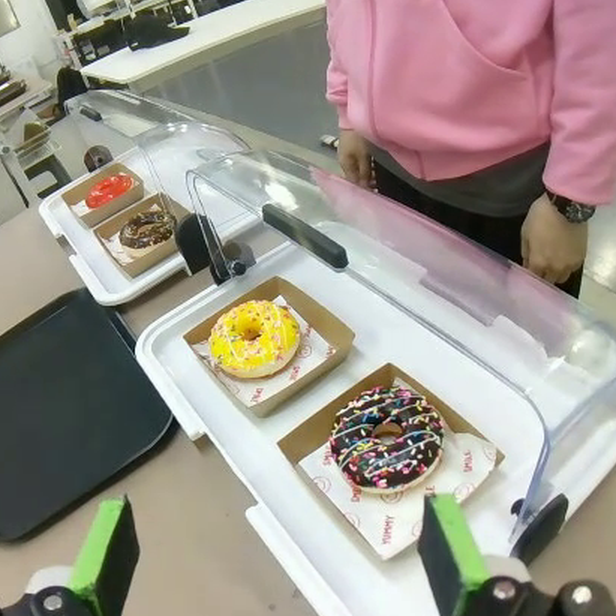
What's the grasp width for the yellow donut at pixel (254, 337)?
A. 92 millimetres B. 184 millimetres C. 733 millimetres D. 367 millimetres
A
